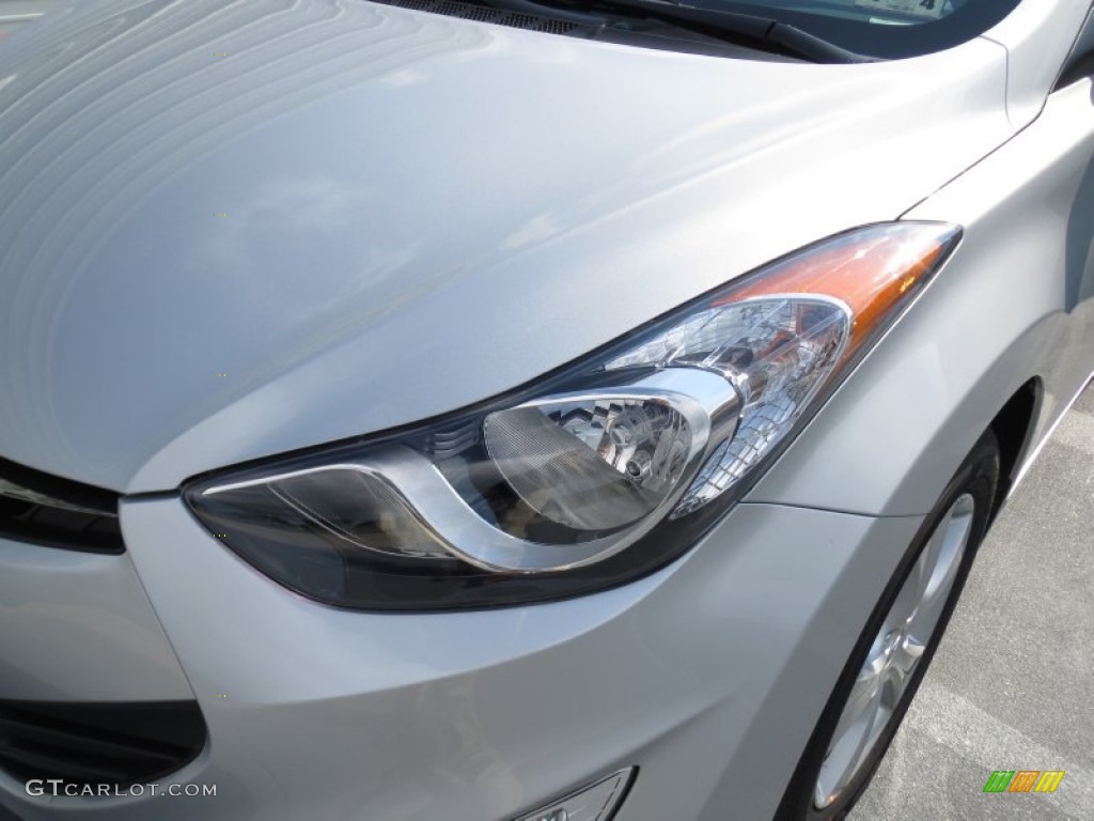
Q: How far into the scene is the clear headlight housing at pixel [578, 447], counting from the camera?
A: ~1.25 m
